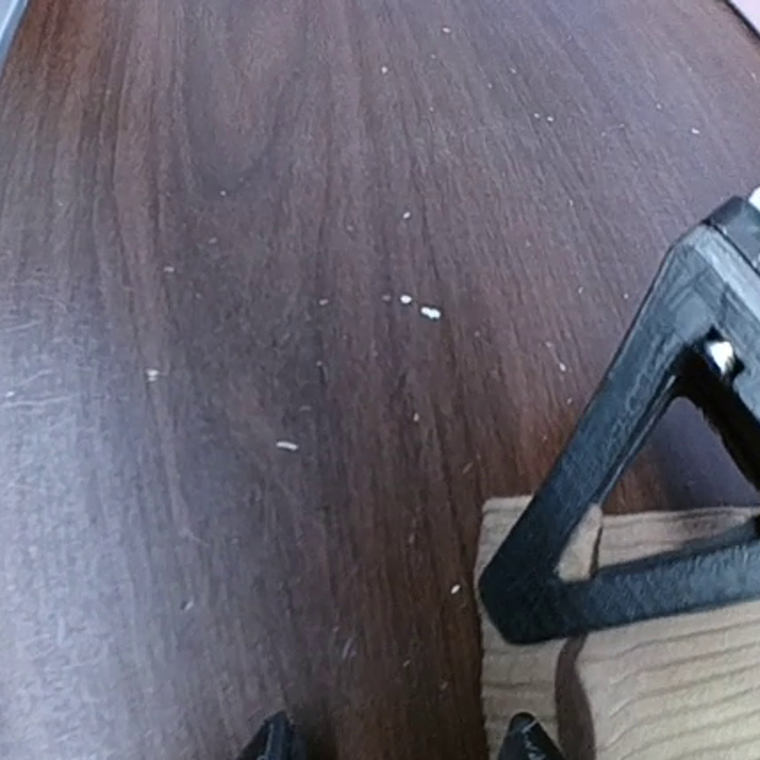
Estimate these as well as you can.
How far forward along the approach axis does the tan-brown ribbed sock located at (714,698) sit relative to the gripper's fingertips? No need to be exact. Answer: That'd be 3 centimetres.
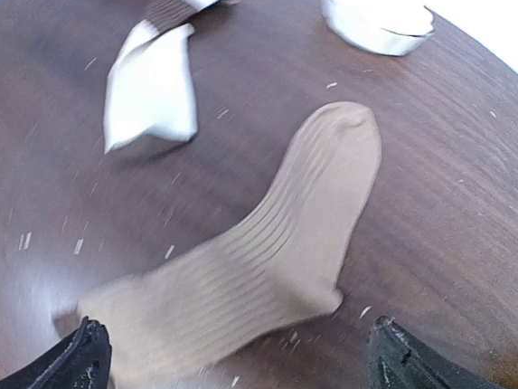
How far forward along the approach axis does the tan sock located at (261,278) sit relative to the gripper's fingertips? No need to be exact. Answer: That'd be 10 centimetres.
